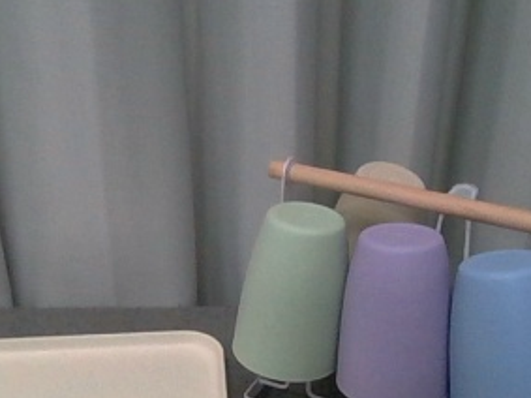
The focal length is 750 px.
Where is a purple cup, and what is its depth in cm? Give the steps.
Position in the image: (398, 276)
Edge pixels: (341, 316), (446, 319)
Size in pixels = √((446 − 341)² + (319 − 316)²) = 105 px
Physical size ≈ 6.4 cm
Distance = focal length × physical size ÷ size in pixels = 750 × 6.4 ÷ 105 = 45.7 cm
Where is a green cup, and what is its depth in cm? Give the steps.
Position in the image: (289, 305)
Edge pixels: (280, 380), (302, 203)
Size in pixels = √((302 − 280)² + (380 − 203)²) = 178 px
Physical size ≈ 11.9 cm
Distance = focal length × physical size ÷ size in pixels = 750 × 11.9 ÷ 178 = 50.1 cm
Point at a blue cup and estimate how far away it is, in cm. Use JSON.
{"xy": [515, 376], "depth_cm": 42.1}
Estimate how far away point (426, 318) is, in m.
0.449
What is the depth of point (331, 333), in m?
0.490
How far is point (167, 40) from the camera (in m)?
0.589
